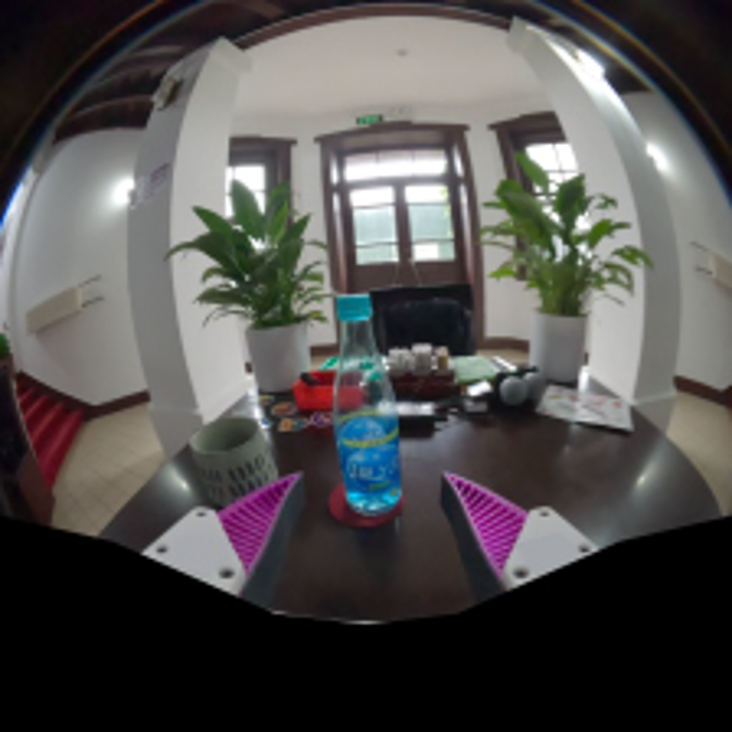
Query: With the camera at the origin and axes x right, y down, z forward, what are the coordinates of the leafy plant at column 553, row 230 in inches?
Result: 17.2, -12.4, 19.9
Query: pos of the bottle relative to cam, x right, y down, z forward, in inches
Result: -0.1, 1.5, 9.7
